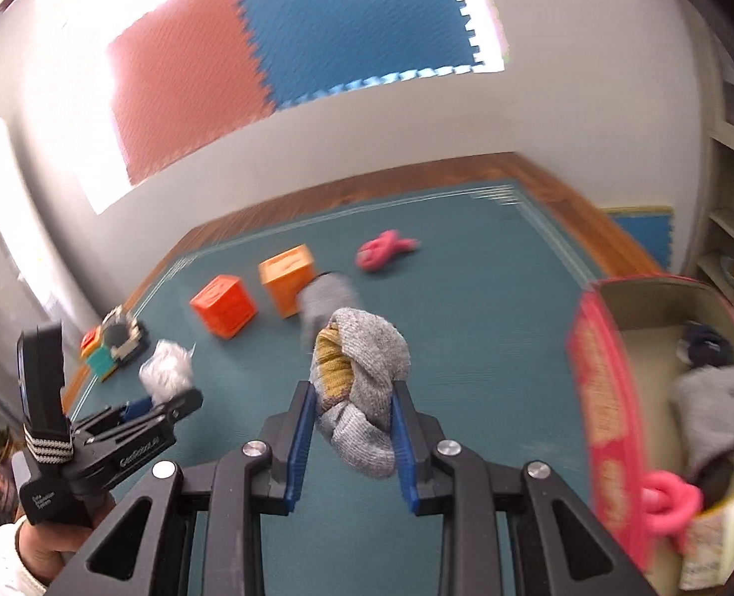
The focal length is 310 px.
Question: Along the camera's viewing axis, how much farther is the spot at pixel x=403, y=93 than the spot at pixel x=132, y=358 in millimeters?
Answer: 255

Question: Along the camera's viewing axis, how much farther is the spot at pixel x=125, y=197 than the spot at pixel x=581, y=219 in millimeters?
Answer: 415

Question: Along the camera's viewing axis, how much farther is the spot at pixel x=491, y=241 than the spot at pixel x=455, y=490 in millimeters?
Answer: 311

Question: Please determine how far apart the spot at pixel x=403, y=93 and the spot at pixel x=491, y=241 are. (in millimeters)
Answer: 503

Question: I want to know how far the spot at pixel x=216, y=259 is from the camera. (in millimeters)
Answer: 563

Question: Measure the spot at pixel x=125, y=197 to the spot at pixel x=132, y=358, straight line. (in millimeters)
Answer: 779

